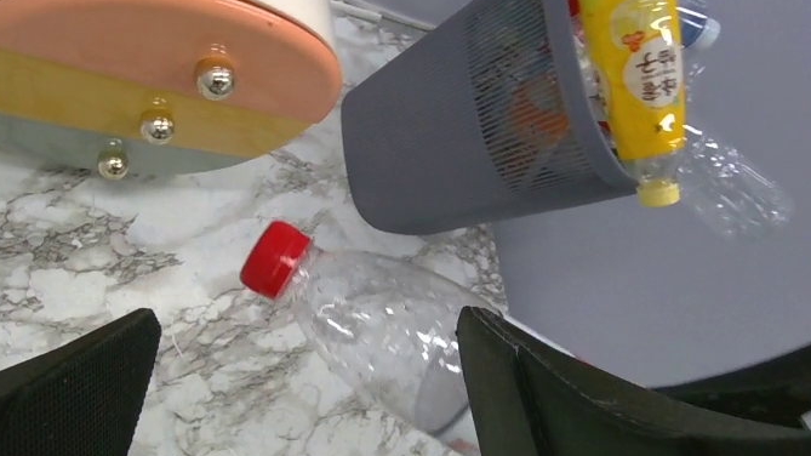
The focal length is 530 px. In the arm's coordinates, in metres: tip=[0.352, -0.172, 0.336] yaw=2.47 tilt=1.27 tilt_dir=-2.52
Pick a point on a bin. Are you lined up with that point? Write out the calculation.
Bin: pixel (421, 150)
Going straight down, the gripper lands at: (30, 375)
Gap right in the image ≈ 0.313 m
Gap up in the image ≈ 0.237 m
Image right, in the arm's axes = (cos(yaw), sin(yaw)) = (cos(2.47), sin(2.47)) = (-0.783, 0.622)
Image up, in the arm's axes = (-sin(yaw), cos(yaw)) = (-0.622, -0.783)
Move = gap right × image right + gap up × image up = 0.313 × (-0.783, 0.622) + 0.237 × (-0.622, -0.783) = (-0.392, 0.009) m
New position = tip + move = (0.352, -0.172) + (-0.392, 0.009) = (-0.040, -0.163) m
Length of the move = √((-0.392)² + 0.009²) = 0.392 m
Lined up (within 0.02 m)? 0.392 ≥ 0.02, so no
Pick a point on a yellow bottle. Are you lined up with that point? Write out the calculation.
Yellow bottle: pixel (638, 53)
Going straight down, the gripper lands at: (30, 375)
Gap right in the image ≈ 0.319 m
Gap up in the image ≈ 0.240 m
Image right, in the arm's axes = (cos(yaw), sin(yaw)) = (cos(2.47), sin(2.47)) = (-0.783, 0.622)
Image up, in the arm's axes = (-sin(yaw), cos(yaw)) = (-0.622, -0.783)
Move = gap right × image right + gap up × image up = 0.319 × (-0.783, 0.622) + 0.240 × (-0.622, -0.783) = (-0.399, 0.010) m
New position = tip + move = (0.352, -0.172) + (-0.399, 0.010) = (-0.047, -0.162) m
Length of the move = √((-0.399)² + 0.010²) = 0.399 m
Lined up (within 0.02 m)? 0.399 ≥ 0.02, so no
